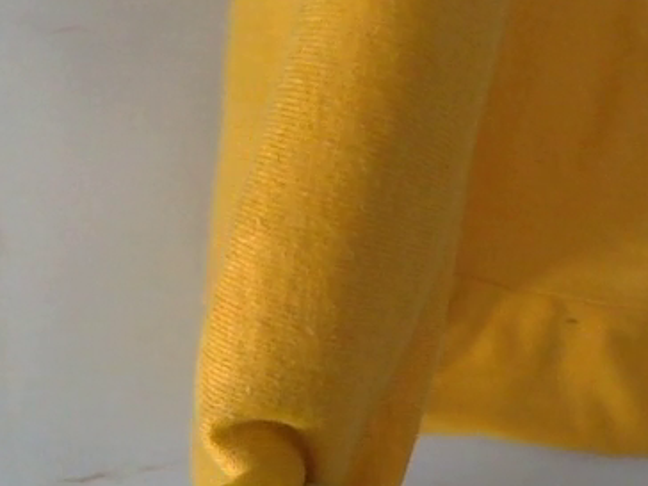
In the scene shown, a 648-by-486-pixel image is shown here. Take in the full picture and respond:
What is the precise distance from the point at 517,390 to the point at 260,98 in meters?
0.139

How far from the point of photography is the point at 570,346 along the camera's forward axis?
264 mm

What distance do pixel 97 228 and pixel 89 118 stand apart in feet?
0.118

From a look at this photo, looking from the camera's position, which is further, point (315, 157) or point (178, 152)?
point (178, 152)

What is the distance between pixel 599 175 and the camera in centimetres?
27.1

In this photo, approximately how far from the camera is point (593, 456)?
10.80 inches

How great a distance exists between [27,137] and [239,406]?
163 mm

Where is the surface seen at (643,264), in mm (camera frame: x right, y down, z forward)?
(121, 8, 274)

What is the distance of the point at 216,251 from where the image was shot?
0.235 m

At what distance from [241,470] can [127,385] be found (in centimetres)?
15.3

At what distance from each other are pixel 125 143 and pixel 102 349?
2.69 inches

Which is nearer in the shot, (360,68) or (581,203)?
(360,68)

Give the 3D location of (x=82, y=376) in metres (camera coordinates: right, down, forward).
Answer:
(-0.079, 0.044, 0.222)

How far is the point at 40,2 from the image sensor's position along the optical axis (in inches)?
8.72

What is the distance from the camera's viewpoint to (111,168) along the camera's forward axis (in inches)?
8.91

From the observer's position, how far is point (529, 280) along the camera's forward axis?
0.258 meters

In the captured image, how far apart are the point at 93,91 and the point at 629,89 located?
0.198 metres

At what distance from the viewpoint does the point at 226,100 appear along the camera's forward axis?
236mm

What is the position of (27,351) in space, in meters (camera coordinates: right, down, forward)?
(-0.095, 0.035, 0.217)

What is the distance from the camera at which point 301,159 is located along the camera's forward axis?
0.344 feet

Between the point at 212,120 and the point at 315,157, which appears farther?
the point at 212,120
